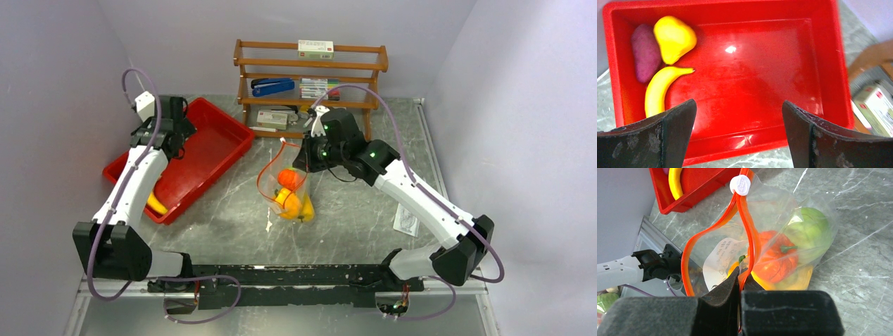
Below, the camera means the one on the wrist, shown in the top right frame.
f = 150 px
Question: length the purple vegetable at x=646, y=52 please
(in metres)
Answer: I make the purple vegetable at x=646, y=52 about 0.11 m.

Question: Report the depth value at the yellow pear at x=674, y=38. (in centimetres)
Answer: Estimated at 27 cm.

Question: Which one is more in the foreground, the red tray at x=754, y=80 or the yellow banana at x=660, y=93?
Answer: The yellow banana is the nearer one.

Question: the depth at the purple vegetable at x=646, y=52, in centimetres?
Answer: About 28 cm.

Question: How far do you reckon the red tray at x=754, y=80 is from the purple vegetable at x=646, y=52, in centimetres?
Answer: approx 23 cm

